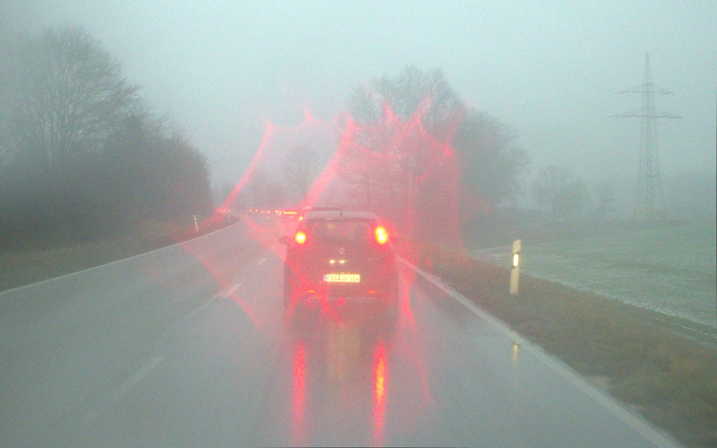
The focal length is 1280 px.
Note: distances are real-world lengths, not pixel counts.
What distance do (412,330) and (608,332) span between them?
2905 mm

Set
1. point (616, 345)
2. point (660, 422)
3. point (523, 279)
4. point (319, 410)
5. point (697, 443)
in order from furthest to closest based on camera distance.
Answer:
point (523, 279)
point (319, 410)
point (616, 345)
point (660, 422)
point (697, 443)

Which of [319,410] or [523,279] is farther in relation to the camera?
[523,279]

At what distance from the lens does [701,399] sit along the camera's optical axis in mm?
9874

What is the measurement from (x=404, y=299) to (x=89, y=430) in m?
9.07

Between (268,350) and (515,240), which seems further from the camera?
(515,240)

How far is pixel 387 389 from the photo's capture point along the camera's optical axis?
17418mm

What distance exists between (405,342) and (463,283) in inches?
148

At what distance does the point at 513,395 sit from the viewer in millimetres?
20730

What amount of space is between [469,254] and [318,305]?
4148 millimetres

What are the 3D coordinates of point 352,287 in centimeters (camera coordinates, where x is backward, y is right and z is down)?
(-1750, -5, 92)

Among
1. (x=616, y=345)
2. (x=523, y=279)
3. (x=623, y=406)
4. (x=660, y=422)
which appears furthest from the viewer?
(x=523, y=279)

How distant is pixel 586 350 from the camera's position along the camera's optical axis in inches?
527

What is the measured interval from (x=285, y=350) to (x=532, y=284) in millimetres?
5101

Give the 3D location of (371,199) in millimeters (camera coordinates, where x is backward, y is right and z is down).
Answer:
(-17549, 214, -275)

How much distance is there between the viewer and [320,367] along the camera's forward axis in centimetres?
1744

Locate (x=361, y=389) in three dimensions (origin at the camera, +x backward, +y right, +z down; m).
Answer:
(-17.44, 0.08, 2.30)

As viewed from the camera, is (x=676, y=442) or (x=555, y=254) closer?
(x=676, y=442)

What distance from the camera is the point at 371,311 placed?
57.5ft

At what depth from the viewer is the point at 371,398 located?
1747 centimetres

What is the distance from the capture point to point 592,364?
482 inches

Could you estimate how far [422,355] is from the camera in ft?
57.2

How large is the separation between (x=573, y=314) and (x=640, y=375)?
6.60 m
